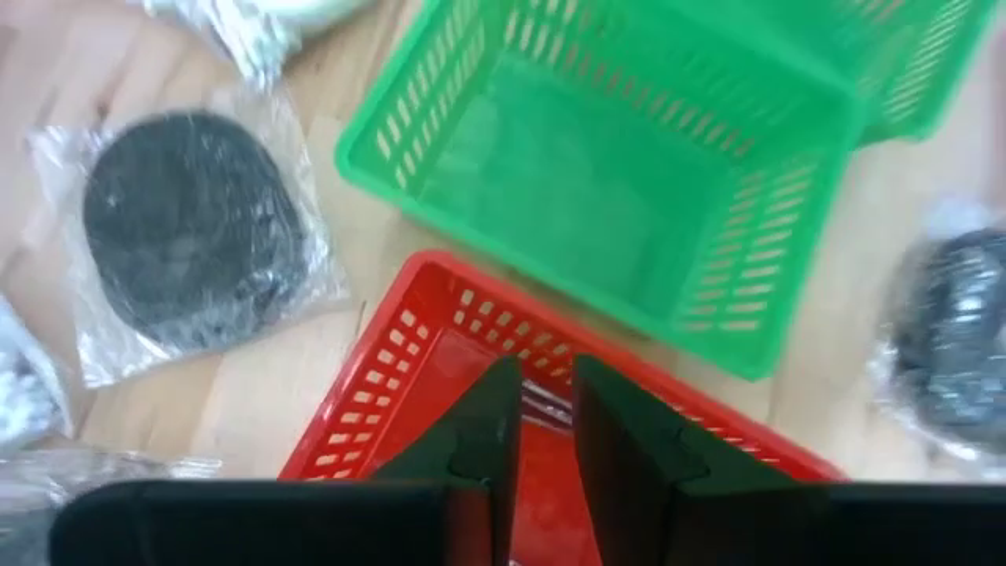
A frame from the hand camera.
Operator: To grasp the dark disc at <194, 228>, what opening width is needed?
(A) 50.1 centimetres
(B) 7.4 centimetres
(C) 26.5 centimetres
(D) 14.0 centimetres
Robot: (B)
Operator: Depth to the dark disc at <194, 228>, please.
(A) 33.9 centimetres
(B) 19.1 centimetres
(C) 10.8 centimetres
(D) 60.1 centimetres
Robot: (B)
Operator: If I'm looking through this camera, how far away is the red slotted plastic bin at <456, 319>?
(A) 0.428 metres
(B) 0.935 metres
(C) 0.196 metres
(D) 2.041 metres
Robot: (C)
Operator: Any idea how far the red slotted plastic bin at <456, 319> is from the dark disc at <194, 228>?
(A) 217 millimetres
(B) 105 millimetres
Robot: (B)
